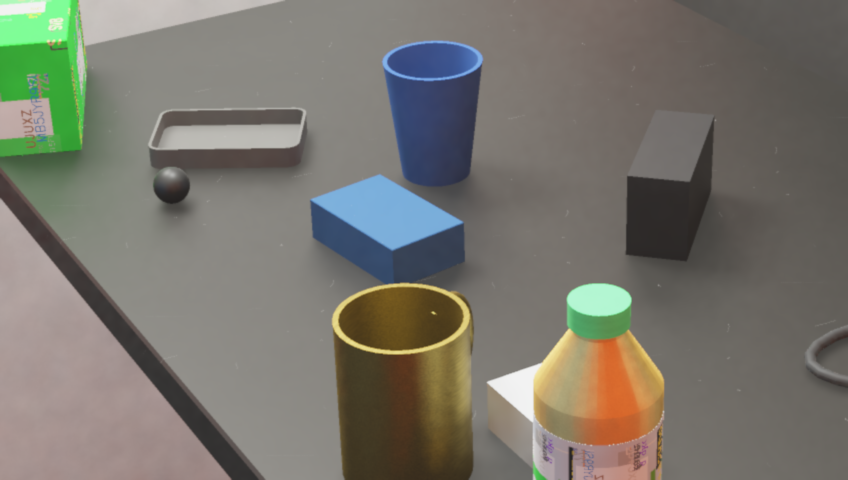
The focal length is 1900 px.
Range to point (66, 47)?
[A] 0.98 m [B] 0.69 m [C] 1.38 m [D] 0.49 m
[C] 1.38 m
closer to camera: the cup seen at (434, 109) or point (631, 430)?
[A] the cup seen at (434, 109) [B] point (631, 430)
[B] point (631, 430)
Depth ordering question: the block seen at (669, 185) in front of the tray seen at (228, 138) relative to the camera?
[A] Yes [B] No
[A] Yes
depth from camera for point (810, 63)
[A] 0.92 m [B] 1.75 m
[B] 1.75 m
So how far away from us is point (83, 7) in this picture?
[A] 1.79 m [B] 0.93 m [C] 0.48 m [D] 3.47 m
[A] 1.79 m
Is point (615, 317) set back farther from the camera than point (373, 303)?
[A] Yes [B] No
[B] No
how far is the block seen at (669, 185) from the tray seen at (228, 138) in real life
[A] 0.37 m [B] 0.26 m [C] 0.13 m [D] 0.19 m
[A] 0.37 m
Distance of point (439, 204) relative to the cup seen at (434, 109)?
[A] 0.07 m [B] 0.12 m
[A] 0.07 m
